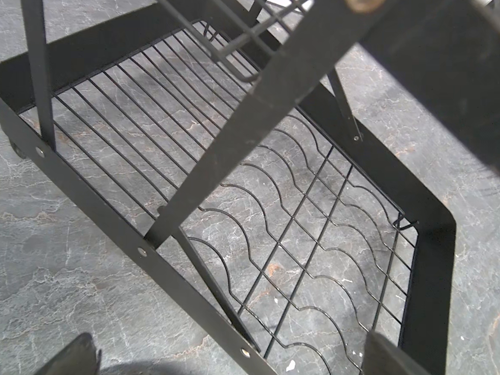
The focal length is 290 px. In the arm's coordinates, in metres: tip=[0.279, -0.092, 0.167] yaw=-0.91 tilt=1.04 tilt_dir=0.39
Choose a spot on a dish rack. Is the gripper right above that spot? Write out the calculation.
Dish rack: at (181, 114)
Spot straight below the gripper: (146, 348)
Offset right in the picture ≈ 0.007 m
Offset up in the picture ≈ 0.221 m
Picture right, in the arm's axes = (cos(yaw), sin(yaw)) = (cos(-0.91), sin(-0.91)) = (0.614, -0.790)
Picture up, in the arm's axes = (-sin(yaw), cos(yaw)) = (0.790, 0.614)
Move = offset right · picture right + offset up · picture up = 0.007 · (0.614, -0.790) + 0.221 · (0.790, 0.614) = (0.179, 0.130) m
New position = tip + move = (0.279, -0.092) + (0.179, 0.130) = (0.458, 0.038) m
Length of the move = √(0.179² + 0.130²) = 0.221 m
Lined up (within 0.02 m)? 0.221 ≥ 0.02, so no
